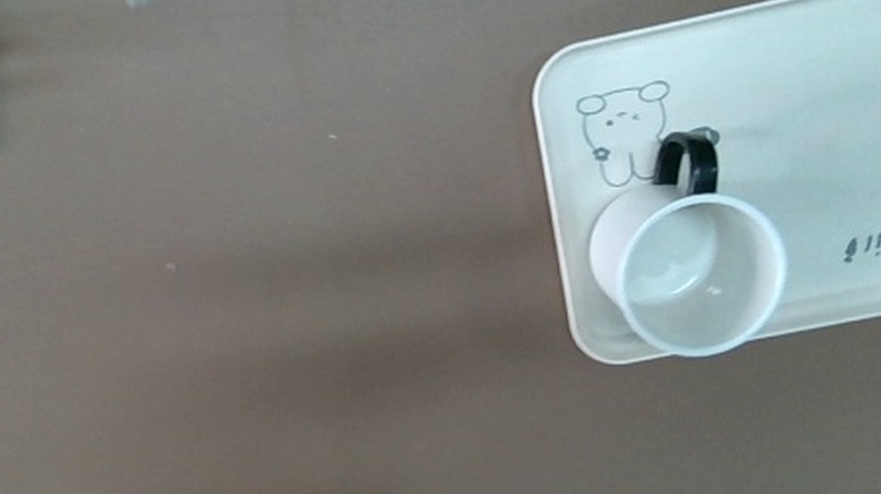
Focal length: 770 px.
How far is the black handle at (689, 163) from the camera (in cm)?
45.1
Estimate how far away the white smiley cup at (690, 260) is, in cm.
50.1
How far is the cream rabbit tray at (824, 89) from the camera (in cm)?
51.9
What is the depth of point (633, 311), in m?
0.501
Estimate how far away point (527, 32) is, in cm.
48.8
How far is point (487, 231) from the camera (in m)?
0.516
